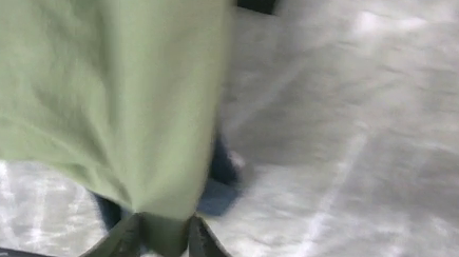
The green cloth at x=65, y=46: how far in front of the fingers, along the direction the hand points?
0.090 m
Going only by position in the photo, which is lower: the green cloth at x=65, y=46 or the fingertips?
the fingertips
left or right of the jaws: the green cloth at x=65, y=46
left
